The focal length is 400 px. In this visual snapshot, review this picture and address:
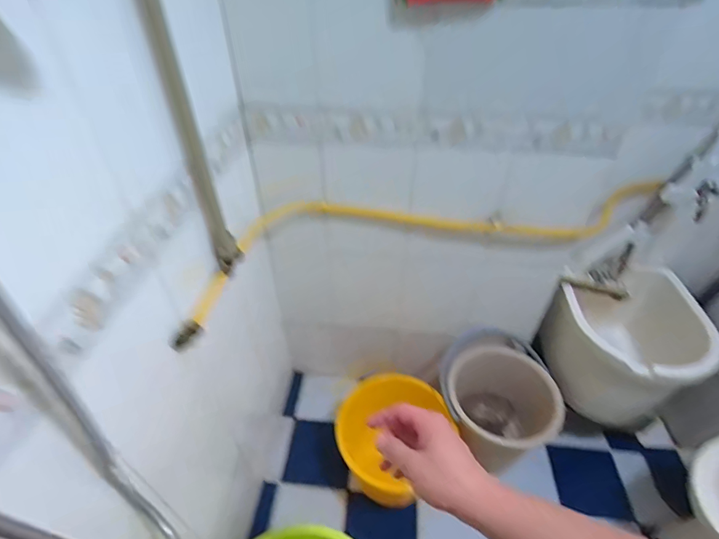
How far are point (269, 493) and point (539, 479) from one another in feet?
2.788

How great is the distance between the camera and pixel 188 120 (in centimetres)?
56.7

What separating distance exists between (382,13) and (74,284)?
613 mm

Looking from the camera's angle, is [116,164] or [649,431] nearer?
[116,164]

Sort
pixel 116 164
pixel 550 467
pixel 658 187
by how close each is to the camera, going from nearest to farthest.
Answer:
pixel 116 164, pixel 658 187, pixel 550 467

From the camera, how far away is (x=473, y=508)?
34.1cm

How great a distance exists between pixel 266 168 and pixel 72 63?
51.7 centimetres

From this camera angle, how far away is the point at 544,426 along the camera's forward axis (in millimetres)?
1267

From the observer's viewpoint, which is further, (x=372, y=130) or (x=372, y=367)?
(x=372, y=367)

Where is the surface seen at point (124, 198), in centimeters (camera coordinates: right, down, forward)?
(-28.4, -8.6, 48.0)

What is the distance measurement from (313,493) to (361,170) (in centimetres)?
93.9

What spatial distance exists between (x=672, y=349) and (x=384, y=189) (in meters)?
0.962

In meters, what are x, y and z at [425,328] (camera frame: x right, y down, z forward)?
(0.208, 0.185, 1.247)

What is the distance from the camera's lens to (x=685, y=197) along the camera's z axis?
992 mm

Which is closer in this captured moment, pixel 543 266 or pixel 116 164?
pixel 116 164

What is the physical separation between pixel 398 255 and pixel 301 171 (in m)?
0.379

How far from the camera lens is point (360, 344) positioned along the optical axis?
1314 millimetres

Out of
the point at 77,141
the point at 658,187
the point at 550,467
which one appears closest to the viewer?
the point at 77,141

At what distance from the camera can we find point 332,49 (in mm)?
729

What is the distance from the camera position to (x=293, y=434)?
4.290 feet

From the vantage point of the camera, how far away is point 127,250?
49.2cm

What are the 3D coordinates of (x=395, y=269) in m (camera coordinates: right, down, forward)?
(0.105, 0.001, 1.159)

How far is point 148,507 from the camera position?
0.544 metres
